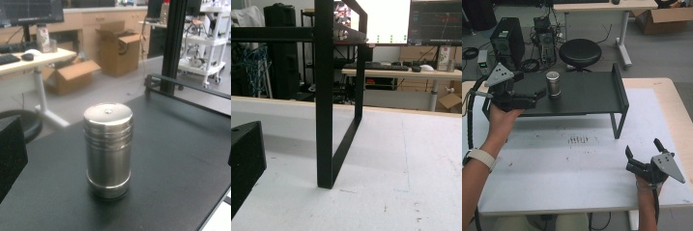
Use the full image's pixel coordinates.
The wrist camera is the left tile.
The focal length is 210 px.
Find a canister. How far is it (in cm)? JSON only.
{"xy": [108, 148], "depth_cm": 16.2}
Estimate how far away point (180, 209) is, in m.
0.179
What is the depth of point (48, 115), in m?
1.822
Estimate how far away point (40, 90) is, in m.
1.725
